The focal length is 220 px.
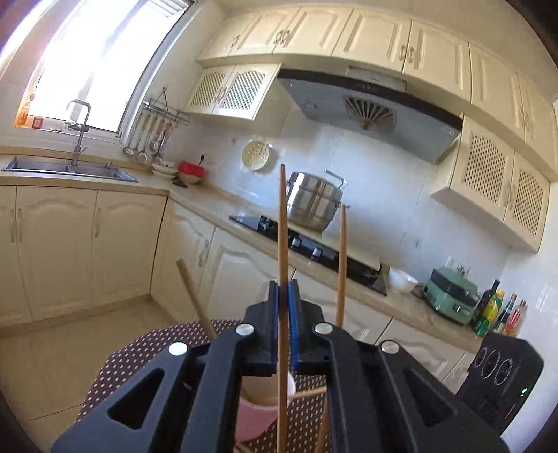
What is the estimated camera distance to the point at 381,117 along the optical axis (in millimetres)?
884

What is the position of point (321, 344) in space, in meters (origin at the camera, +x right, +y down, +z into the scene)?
(0.016, 0.043, 0.075)

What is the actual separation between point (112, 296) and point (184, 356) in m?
1.306

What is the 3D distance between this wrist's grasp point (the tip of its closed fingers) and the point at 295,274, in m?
0.663

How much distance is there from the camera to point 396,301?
713 millimetres

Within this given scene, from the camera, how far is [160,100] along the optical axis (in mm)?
1174

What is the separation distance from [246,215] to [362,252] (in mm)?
659

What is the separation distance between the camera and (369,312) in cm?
67.4

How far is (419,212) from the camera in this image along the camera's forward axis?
1.066 meters

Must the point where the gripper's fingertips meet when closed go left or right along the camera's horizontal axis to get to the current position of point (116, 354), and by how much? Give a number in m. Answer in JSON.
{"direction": "left", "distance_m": 0.247}

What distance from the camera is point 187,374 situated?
0.058 m

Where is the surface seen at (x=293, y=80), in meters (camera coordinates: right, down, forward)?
(0.062, -0.734, 0.837)

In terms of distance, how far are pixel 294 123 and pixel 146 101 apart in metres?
1.093

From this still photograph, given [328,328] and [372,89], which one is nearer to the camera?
[328,328]

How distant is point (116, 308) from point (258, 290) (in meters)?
0.935

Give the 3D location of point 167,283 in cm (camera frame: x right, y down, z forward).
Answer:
(-66.7, 29.5, 111.2)

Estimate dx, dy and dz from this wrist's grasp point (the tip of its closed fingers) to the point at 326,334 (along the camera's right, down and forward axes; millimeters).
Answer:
(18, 5, -54)

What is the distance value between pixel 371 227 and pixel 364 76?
0.856 meters

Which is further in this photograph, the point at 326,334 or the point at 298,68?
the point at 298,68

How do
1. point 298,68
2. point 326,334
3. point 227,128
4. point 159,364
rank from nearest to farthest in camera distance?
point 159,364, point 326,334, point 298,68, point 227,128

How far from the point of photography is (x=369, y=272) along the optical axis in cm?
92.4

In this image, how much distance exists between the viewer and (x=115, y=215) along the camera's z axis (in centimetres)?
80.4

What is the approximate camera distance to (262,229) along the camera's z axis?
3.274 feet

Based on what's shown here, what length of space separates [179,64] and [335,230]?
5.533 ft

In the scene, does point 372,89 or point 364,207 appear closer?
point 372,89

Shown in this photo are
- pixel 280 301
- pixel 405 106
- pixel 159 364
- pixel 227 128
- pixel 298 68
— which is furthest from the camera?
pixel 227 128

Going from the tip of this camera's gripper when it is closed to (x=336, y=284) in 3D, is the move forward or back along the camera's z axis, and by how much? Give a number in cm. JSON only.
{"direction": "forward", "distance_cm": 59.0}
